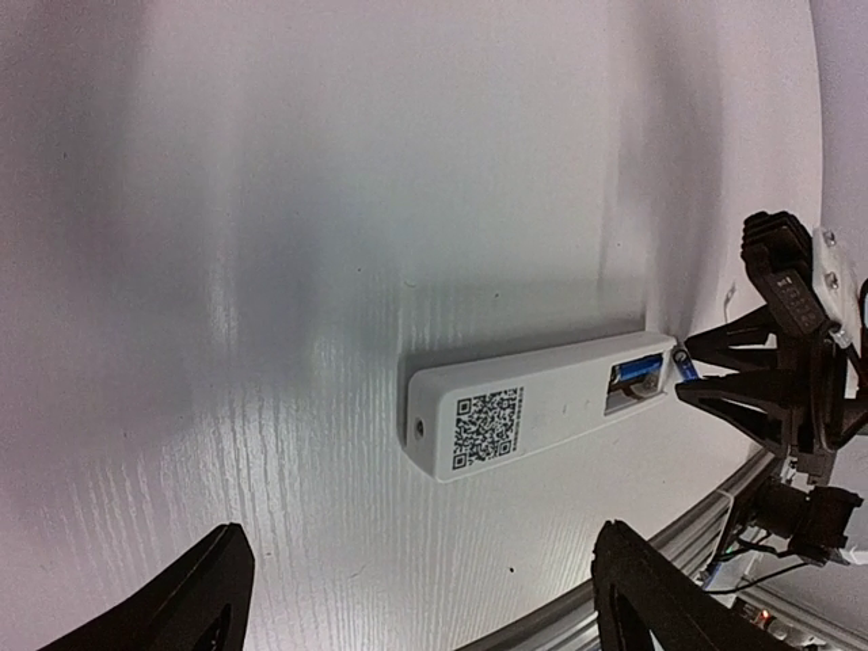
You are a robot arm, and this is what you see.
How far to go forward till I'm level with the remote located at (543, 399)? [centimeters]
The approach-axis offset between the TCP and the remote located at (543, 399) is 7.3 cm.
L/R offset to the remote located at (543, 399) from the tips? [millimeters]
The lateral shift required before the jaws line up with the remote located at (543, 399) is 44 mm right.
